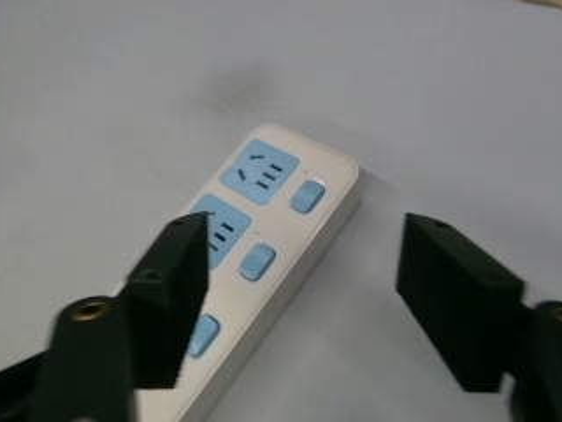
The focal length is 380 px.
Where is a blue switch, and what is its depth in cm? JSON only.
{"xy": [260, 257], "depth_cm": 18.5}
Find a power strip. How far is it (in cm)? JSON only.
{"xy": [278, 197], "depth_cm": 19.8}
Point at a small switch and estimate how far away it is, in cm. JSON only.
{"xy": [309, 194], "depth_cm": 19.5}
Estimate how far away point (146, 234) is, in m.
0.24
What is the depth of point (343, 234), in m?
0.21
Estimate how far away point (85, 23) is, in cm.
39.1
